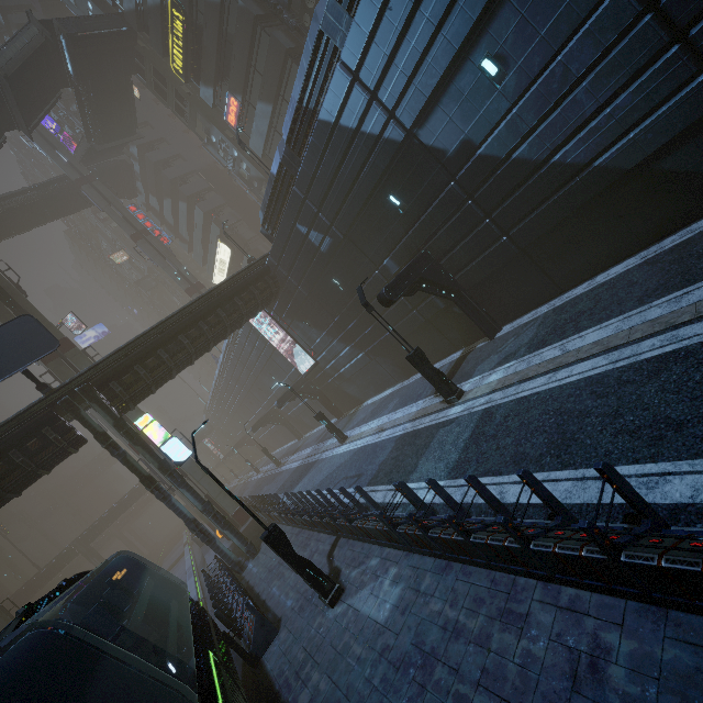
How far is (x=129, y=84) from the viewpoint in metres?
35.7

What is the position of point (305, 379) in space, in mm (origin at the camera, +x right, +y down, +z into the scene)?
(-3935, 2418, 30344)

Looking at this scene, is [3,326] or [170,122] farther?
[170,122]

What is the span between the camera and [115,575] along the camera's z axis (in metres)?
8.41

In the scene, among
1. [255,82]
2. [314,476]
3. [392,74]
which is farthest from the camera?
[255,82]

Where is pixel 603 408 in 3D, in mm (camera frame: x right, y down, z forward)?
(5018, 1126, 6996)

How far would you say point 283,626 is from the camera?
395 inches

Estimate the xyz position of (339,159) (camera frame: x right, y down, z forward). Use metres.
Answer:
(-0.50, -8.29, 15.21)

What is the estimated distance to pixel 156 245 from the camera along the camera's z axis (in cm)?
4247

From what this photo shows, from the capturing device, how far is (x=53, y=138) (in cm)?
4200

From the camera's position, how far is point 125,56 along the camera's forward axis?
33.3 meters

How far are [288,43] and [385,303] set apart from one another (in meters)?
22.3

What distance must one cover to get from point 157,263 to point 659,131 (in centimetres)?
4553

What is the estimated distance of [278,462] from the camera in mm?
36656

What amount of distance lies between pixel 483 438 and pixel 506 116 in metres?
9.78

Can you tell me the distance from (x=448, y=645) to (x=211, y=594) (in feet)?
37.6

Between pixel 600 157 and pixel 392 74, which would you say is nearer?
pixel 600 157

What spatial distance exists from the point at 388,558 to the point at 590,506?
5012mm

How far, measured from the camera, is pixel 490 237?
13414 mm

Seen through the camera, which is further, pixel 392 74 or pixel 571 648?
pixel 392 74

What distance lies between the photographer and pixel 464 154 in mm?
12352

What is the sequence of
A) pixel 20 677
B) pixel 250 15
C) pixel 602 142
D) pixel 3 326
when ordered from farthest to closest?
pixel 250 15, pixel 3 326, pixel 602 142, pixel 20 677

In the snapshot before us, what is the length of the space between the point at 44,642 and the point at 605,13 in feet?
53.4
